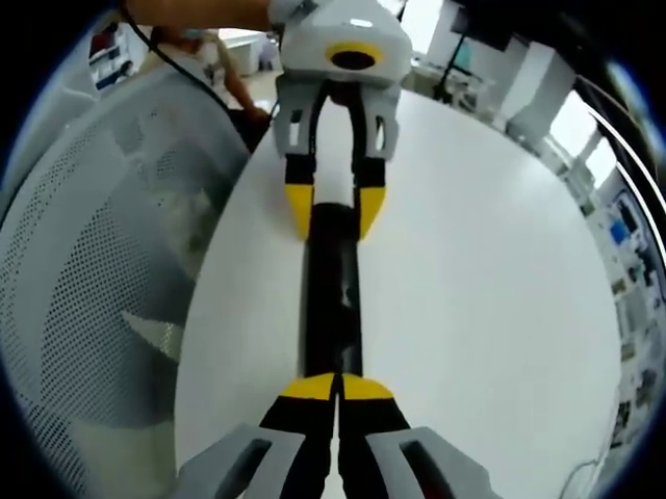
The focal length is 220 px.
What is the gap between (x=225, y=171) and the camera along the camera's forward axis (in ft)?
0.713

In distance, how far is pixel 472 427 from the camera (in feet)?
0.411

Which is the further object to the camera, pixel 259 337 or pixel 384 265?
pixel 384 265

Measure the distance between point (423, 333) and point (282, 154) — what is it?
175 mm

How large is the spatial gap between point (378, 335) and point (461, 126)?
570 mm

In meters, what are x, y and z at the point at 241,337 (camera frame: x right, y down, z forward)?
(-0.066, 0.051, 0.143)

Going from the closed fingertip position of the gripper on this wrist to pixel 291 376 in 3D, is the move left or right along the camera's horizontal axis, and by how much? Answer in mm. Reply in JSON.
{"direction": "left", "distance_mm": 40}

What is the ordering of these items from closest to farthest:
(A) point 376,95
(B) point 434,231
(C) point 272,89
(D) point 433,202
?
1. (A) point 376,95
2. (B) point 434,231
3. (D) point 433,202
4. (C) point 272,89

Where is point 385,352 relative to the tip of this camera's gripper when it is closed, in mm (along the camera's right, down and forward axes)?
(27, 9, 24)

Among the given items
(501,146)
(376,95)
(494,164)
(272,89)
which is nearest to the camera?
(376,95)

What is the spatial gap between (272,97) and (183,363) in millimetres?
2576

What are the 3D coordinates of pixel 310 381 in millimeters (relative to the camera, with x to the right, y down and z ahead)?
(-11, 54, 93)

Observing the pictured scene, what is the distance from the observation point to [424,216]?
0.724 ft

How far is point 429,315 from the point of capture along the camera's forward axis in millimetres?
170

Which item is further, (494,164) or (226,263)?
(494,164)

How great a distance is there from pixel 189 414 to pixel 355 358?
0.132 m

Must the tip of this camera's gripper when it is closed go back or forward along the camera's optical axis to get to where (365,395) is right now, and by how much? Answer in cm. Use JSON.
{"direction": "back", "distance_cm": 5.0}

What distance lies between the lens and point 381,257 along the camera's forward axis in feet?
0.619

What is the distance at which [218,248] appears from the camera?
0.564ft

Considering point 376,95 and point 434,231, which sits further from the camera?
point 434,231

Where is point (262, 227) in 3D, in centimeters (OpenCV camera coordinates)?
(-6.3, -3.5, 18.7)

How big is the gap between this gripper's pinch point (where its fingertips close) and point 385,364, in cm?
3.8

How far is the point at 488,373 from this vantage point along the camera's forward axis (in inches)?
5.89

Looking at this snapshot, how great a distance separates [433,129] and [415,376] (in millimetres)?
440

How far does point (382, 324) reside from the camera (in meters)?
0.161

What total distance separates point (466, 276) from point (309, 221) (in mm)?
162

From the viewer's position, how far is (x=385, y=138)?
0.142 metres
